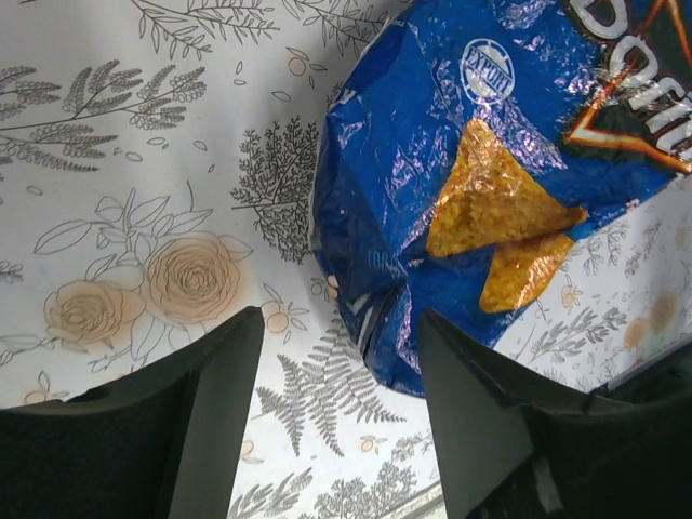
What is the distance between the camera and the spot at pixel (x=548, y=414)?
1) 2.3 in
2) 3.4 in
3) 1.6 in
1)
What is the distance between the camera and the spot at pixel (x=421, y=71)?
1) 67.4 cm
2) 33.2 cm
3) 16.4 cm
3)
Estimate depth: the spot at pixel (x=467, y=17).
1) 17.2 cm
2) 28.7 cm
1)
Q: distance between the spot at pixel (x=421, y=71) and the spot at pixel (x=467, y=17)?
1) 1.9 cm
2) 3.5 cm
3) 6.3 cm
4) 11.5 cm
2)
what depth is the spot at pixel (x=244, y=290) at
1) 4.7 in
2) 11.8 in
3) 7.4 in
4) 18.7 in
3)
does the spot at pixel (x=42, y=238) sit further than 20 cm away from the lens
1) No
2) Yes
1)
